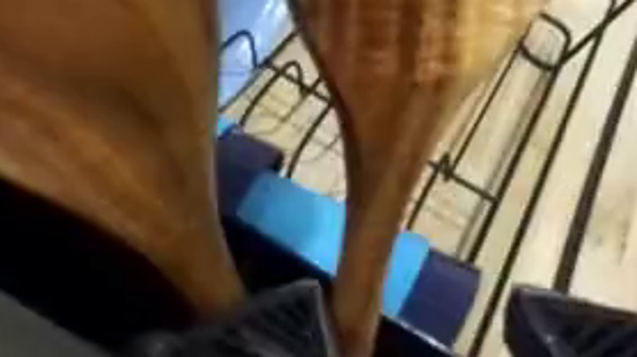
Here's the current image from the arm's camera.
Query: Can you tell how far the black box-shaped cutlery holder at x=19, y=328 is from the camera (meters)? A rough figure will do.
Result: 0.18 meters.
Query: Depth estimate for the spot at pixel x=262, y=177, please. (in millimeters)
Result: 286 millimeters.
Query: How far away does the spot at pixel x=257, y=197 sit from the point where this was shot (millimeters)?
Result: 277 millimeters.
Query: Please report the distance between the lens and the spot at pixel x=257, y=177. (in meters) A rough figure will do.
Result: 0.28 meters.
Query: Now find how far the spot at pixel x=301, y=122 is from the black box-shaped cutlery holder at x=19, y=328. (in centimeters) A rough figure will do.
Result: 27 centimeters.
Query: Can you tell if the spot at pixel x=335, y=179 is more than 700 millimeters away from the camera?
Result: No.
